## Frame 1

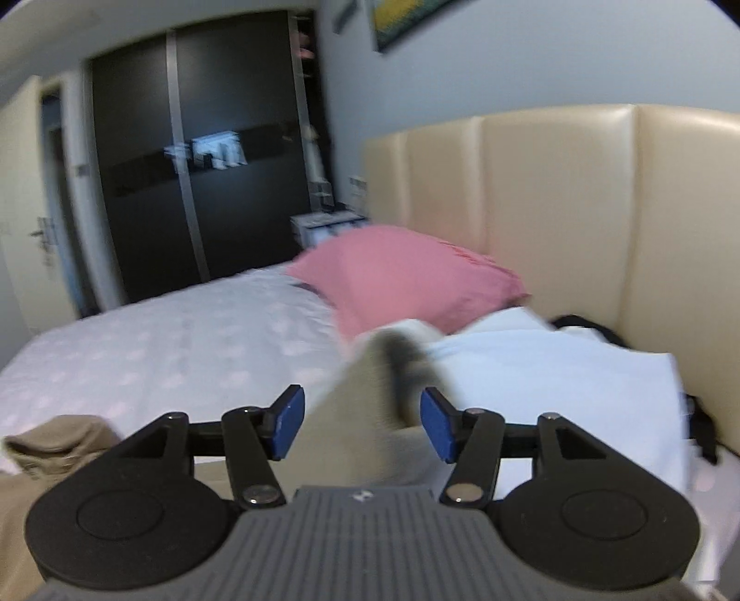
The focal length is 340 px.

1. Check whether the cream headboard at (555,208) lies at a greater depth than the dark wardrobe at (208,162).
no
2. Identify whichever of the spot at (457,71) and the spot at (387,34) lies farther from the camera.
the spot at (387,34)
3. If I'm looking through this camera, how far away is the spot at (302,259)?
119.7 cm
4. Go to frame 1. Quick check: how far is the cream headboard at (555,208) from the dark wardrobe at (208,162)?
213.1 cm
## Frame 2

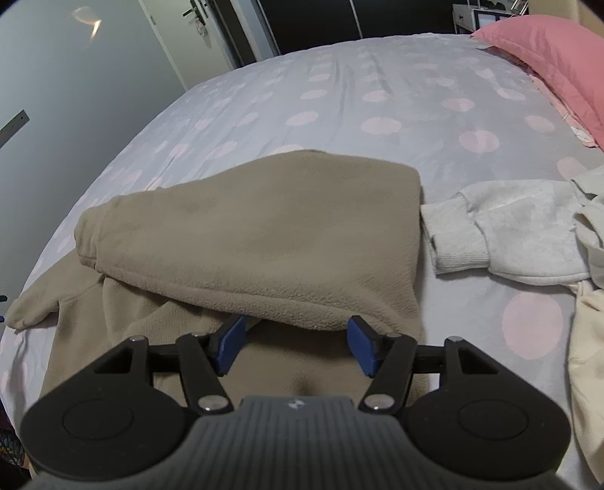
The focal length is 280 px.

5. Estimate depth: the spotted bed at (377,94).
53.5 cm
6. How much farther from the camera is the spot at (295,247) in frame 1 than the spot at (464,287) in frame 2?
215.4 cm
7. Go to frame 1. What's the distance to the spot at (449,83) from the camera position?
97.7 cm
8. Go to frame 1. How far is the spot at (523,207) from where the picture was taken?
74.5 cm
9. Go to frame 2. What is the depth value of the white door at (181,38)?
167.5 cm
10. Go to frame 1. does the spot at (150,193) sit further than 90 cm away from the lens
yes
